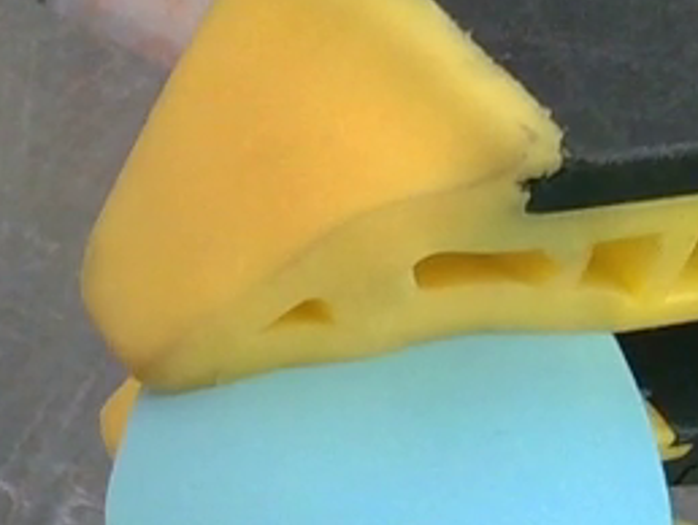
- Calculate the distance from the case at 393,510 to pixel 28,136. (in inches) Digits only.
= 25.2
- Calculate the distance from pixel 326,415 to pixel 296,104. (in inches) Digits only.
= 0.9
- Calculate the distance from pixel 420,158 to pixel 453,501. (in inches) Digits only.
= 0.9
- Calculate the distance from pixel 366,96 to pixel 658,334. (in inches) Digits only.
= 2.7
